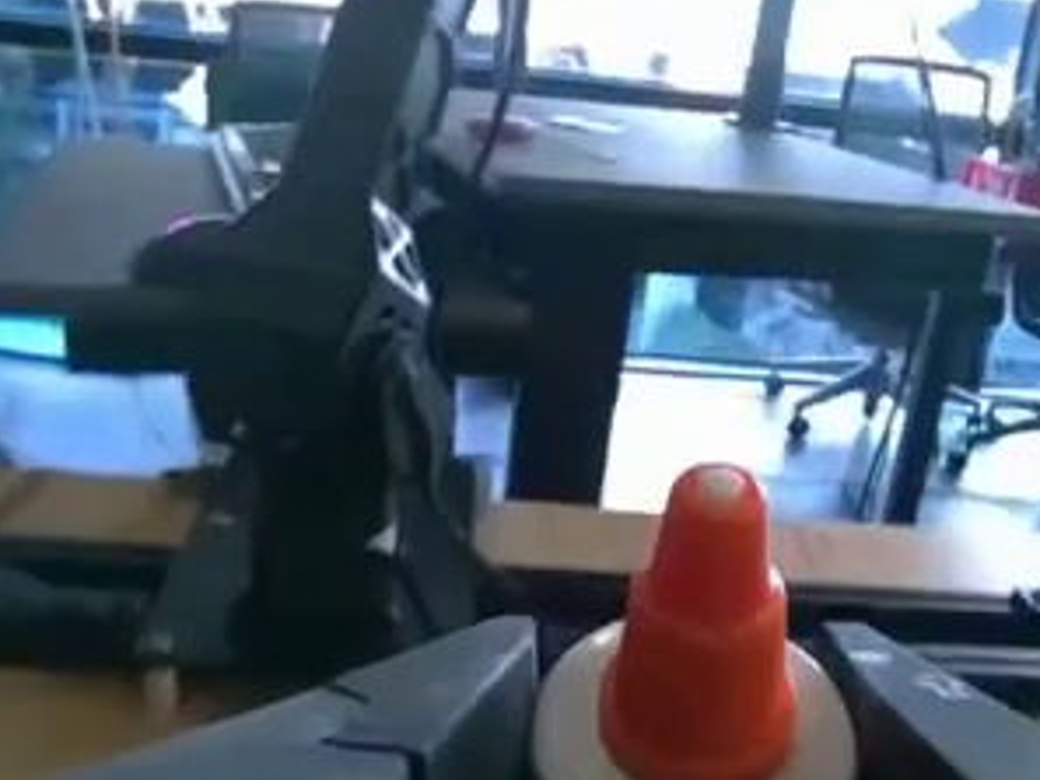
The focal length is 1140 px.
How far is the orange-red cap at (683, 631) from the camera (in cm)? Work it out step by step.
Physical size ≈ 1.2 cm
Edge pixels: (621, 631), (786, 631)
Size in pixels = 786 − 621 = 165 px
Depth = focal length × physical size ÷ size in pixels = 1140 × 1.2 ÷ 165 = 8.3 cm
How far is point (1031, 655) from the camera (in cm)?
50.4
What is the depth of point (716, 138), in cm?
109.5
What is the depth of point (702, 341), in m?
3.45
